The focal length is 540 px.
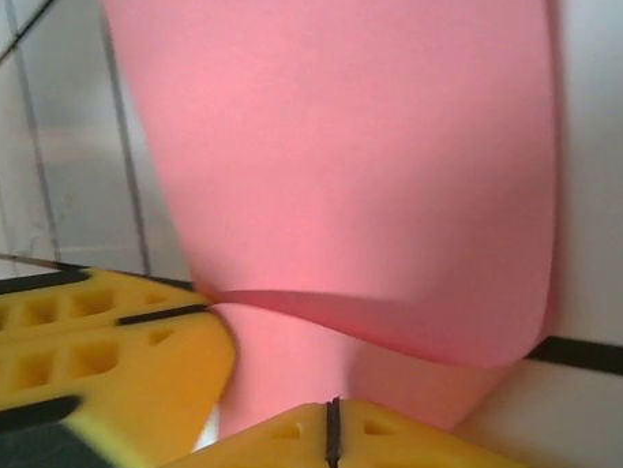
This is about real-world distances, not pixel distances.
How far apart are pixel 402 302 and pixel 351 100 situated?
0.108 ft

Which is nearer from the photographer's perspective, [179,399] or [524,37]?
[524,37]

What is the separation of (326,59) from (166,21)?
0.179 feet

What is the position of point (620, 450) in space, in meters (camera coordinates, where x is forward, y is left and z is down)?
(0.067, -0.039, 0.027)

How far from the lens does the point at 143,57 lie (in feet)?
0.449

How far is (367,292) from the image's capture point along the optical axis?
0.091m

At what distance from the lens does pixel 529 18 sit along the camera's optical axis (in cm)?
6.3

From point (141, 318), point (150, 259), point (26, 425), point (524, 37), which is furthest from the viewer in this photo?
point (150, 259)

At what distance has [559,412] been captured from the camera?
72mm

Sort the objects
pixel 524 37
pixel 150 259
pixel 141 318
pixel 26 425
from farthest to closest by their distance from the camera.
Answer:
pixel 150 259
pixel 141 318
pixel 26 425
pixel 524 37

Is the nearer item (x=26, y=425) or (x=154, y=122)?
(x=26, y=425)

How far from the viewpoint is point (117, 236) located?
0.605 feet

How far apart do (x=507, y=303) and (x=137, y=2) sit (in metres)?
0.113

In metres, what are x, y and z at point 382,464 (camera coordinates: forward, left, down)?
(0.069, -0.009, 0.030)

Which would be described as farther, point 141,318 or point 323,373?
point 141,318

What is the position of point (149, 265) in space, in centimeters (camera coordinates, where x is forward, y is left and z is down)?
(16.9, 5.0, 1.0)

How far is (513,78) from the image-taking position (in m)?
0.065

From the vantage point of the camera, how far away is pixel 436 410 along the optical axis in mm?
87

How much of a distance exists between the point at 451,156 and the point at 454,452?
3.9cm

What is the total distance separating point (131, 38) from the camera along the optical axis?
0.459 feet

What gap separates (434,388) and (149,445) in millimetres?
62

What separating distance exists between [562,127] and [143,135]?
0.373ft

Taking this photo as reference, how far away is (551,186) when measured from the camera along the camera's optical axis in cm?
6.5
